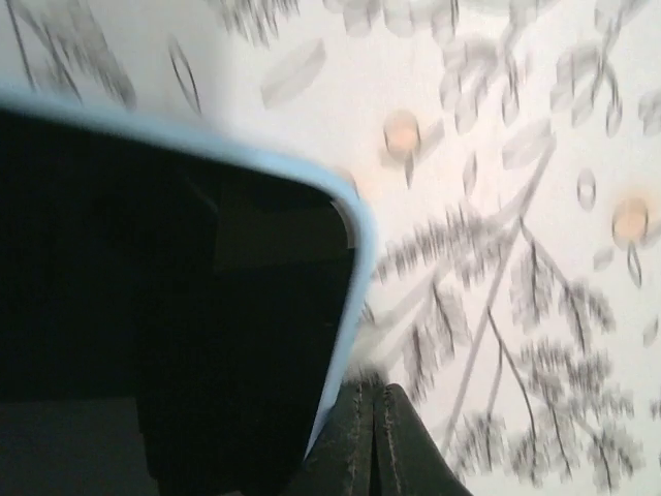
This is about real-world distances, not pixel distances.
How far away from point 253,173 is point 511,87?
5.2 centimetres

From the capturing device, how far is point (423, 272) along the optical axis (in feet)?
0.299

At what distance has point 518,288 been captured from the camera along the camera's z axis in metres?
0.094

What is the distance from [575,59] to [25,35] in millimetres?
99

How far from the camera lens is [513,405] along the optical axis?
0.100 meters

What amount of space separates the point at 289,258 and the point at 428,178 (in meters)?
0.031

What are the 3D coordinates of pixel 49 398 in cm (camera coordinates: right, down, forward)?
(-5.2, 2.8, 8.6)

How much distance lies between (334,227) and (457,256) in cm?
2.7

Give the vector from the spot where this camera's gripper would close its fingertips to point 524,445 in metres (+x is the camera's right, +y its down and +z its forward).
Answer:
(0.037, 0.013, 0.008)

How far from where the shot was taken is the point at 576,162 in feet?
0.292

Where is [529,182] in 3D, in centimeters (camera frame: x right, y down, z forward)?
(4.1, -1.4, 8.9)

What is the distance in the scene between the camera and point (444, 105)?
0.084 meters

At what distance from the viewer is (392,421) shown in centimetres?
7.3

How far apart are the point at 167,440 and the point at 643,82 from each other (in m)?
0.120

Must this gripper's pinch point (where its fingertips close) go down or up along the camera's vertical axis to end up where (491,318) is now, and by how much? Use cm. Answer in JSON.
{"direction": "up", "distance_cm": 1.9}

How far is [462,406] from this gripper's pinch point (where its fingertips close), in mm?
21

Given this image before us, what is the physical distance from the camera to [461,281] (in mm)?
92

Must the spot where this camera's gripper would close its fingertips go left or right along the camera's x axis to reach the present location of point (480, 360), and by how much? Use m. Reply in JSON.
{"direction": "right", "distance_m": 0.024}

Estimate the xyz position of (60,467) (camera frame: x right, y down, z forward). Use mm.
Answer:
(-51, 42, 89)

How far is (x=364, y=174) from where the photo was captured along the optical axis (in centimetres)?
8.6

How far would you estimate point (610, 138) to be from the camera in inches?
3.48
